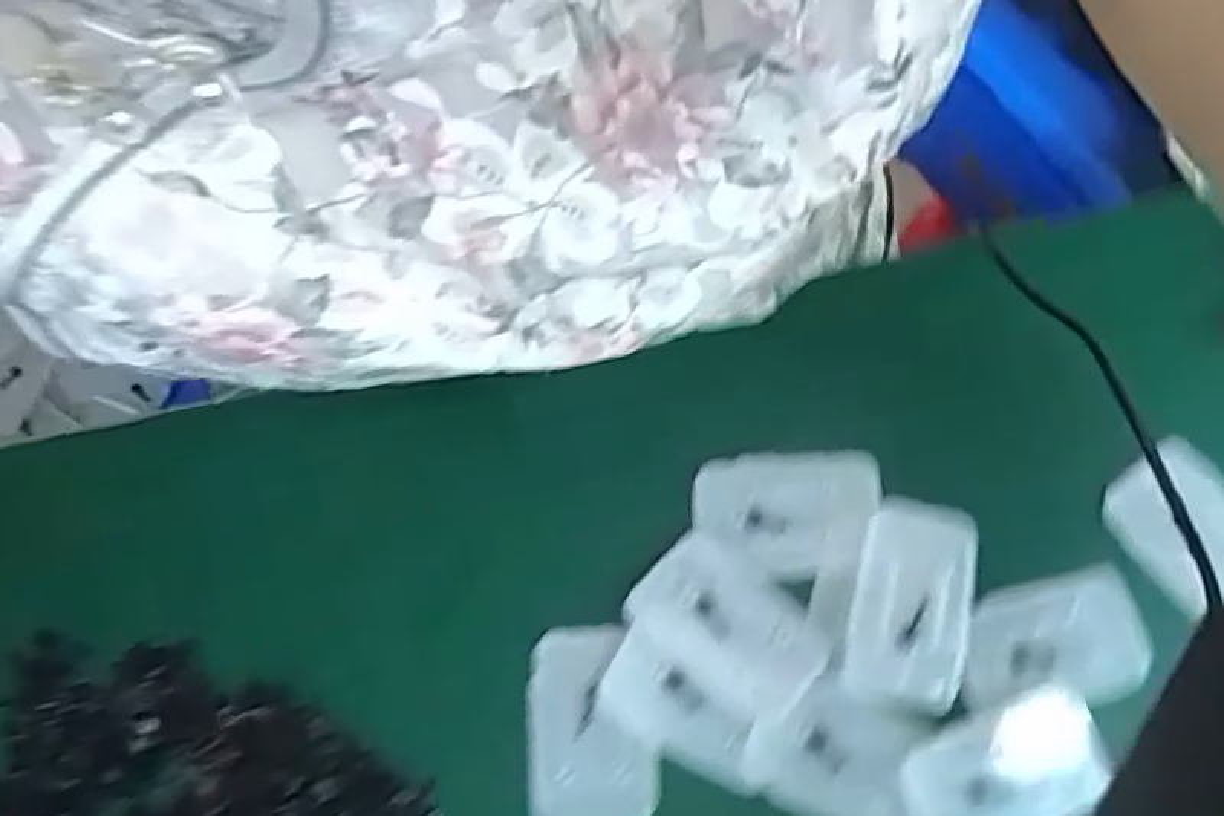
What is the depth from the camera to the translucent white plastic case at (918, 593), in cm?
33.6
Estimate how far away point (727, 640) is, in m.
0.329
